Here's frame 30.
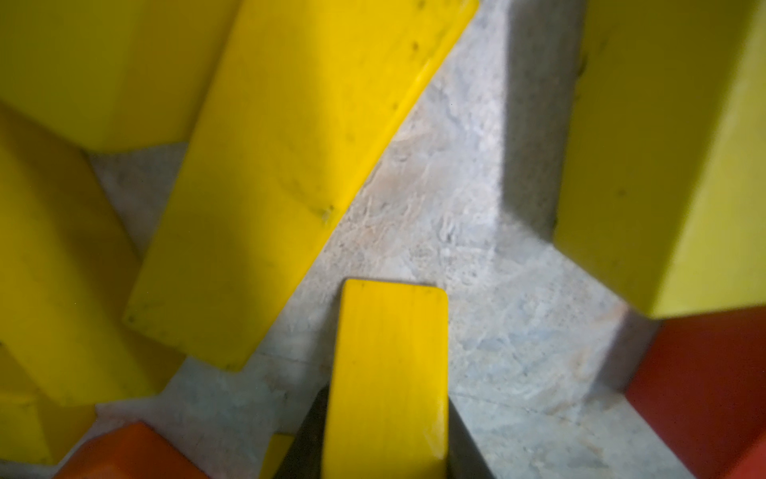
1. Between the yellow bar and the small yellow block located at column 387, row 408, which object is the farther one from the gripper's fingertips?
The yellow bar.
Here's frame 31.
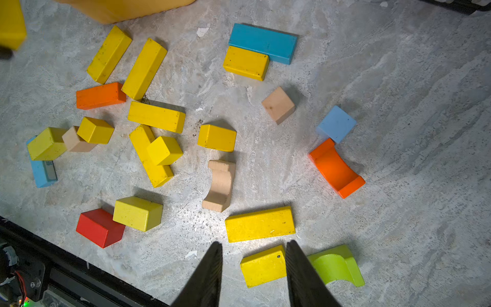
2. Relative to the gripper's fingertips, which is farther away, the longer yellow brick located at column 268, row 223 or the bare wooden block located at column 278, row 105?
The bare wooden block.
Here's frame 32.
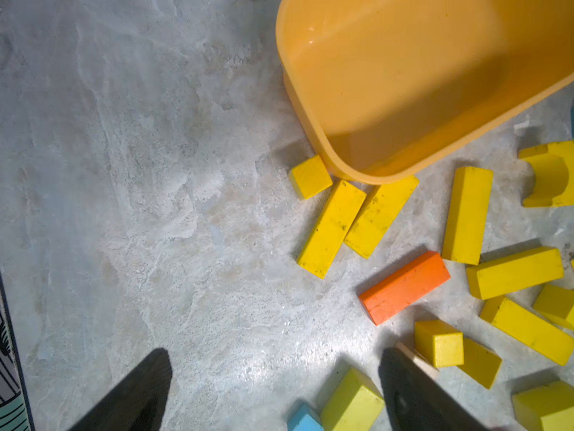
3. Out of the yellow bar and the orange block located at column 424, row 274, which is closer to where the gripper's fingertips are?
The orange block.
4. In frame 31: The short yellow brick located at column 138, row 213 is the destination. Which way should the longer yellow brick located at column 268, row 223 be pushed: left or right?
Left.
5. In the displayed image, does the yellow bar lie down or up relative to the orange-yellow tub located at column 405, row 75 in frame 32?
Down.
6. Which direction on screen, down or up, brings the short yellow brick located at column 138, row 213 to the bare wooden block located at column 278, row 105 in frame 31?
Up.
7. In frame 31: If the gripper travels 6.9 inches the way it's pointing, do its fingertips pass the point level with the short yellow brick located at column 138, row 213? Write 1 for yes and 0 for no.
1
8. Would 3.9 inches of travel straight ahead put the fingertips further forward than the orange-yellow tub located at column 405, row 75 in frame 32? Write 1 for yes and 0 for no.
0
